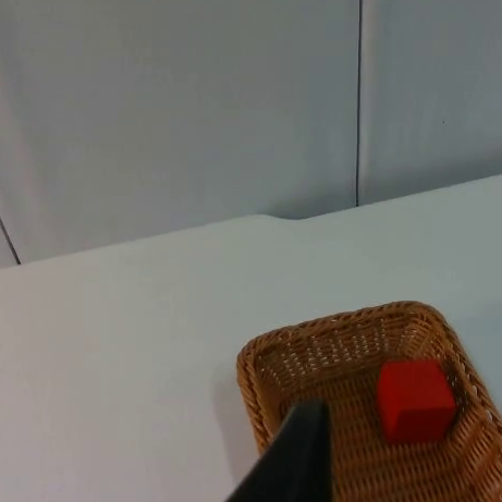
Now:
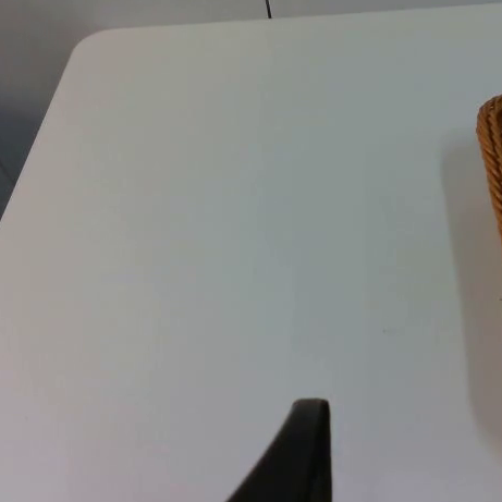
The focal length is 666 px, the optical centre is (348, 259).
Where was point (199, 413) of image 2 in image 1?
out of view
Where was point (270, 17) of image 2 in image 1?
[19, 263]
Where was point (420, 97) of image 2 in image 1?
[185, 328]
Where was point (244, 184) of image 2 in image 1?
[9, 470]
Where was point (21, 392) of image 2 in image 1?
out of view
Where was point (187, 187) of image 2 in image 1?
out of view
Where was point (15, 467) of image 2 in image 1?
out of view
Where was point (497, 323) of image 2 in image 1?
out of view
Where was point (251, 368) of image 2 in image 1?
out of view
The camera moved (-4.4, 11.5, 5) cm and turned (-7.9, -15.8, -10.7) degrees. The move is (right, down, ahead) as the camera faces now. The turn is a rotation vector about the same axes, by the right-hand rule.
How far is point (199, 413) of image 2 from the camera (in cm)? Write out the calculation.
Same point in image 1: out of view, so can't triangulate
Depth ~ 43.3 cm
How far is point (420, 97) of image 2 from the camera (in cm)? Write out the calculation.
Same point in image 1: (185, 328)
Lens distortion: small
Without the rotation = (185, 328) rotated by (7.9, 15.8, 10.7) degrees = (370, 222)
Parallax in y = 222 - 97 = 125 px
Pixels from centre = 222 - 259 = -37 px
Depth = (focal length * move down - pixels from centre * move ahead) / parallax = (666 * 11.5 - (-37) * 5) / 125 = (7659 - (-185)) / 125 = 7844 / 125 = 62.8 cm
